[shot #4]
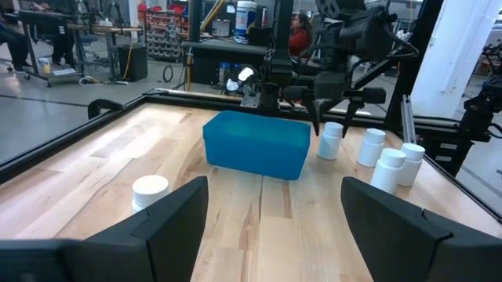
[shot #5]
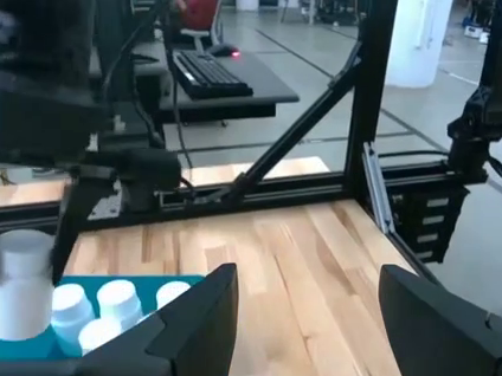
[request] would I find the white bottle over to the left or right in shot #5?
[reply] left
